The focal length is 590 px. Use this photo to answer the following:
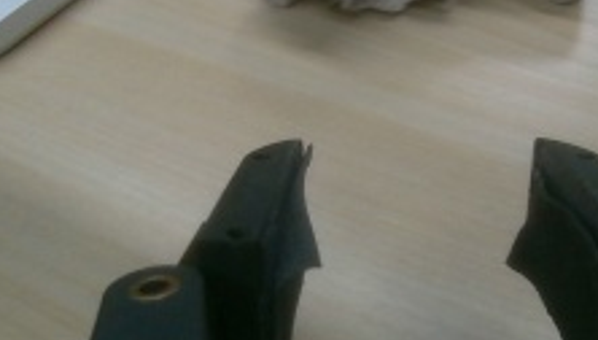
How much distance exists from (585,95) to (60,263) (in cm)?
14.6

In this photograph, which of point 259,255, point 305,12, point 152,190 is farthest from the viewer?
point 305,12

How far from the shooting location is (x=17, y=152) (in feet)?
0.565

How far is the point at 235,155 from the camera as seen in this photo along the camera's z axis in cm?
16.2

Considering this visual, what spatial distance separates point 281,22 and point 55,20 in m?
0.078

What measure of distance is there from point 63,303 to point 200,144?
5.2 cm

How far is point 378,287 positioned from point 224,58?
9.1cm

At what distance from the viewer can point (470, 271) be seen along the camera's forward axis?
132 mm

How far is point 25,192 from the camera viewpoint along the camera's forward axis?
0.163 metres

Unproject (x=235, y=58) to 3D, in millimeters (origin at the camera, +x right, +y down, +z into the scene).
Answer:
(-19, -35, 186)

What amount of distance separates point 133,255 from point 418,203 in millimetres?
71

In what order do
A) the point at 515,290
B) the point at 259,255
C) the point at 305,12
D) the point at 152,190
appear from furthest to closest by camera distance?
1. the point at 305,12
2. the point at 152,190
3. the point at 515,290
4. the point at 259,255

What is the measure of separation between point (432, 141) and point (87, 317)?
9.4 centimetres

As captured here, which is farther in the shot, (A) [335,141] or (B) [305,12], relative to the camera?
(B) [305,12]

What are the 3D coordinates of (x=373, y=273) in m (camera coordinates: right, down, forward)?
(0.017, 0.024, 0.135)

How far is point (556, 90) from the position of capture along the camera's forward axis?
16.2 centimetres

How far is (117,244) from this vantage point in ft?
0.491

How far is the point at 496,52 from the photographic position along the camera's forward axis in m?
0.174

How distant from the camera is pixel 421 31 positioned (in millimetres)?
184

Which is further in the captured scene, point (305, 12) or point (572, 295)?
point (305, 12)

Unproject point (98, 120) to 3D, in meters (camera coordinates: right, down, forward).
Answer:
(-0.057, -0.015, 0.176)

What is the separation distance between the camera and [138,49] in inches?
7.60

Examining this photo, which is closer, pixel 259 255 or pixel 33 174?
pixel 259 255
